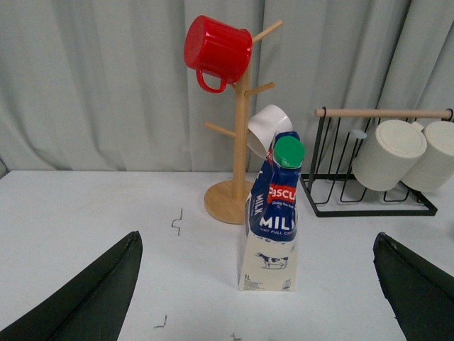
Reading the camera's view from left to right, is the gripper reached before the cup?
Yes
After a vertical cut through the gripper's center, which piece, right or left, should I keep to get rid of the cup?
Left
